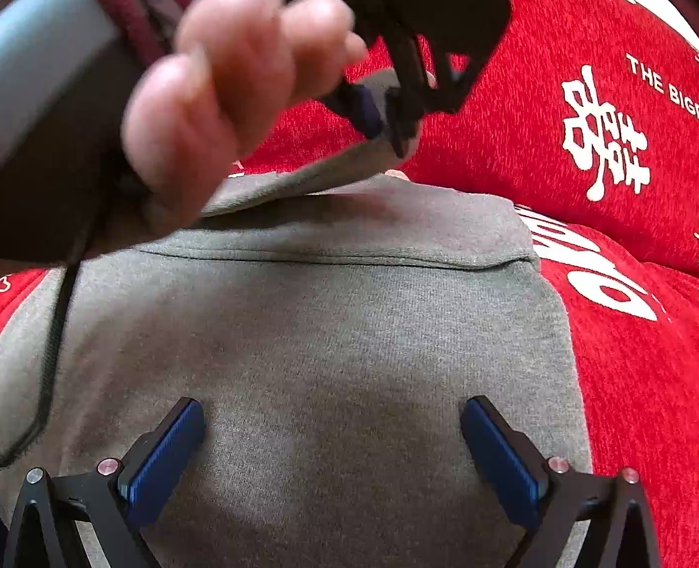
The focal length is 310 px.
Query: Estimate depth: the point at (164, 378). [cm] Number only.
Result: 11.4
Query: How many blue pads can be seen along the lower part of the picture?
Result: There are two blue pads.
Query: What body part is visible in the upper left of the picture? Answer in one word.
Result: Hand
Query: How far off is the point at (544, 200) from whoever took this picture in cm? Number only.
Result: 35.3
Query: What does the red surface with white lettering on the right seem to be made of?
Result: It seems to be made of a soft, fuzzy fabric.
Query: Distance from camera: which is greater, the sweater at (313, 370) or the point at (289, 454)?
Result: sweater at (313, 370)
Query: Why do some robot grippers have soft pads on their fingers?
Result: Soft pads help the fingers grip things without slipping or damaging them.
